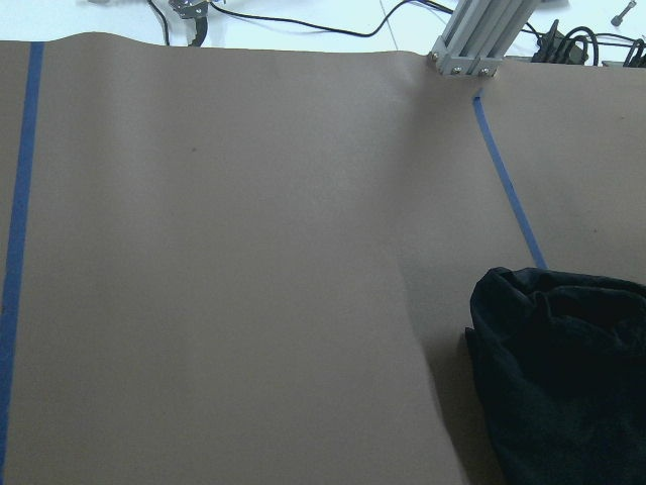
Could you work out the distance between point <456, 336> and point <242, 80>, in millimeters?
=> 286
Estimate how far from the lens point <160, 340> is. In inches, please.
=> 12.1
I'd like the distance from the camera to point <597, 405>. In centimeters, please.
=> 34.1
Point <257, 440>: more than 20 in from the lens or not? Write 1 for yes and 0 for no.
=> 0
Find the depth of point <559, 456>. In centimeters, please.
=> 32.0
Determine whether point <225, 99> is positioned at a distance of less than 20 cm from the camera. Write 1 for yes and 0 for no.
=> 0
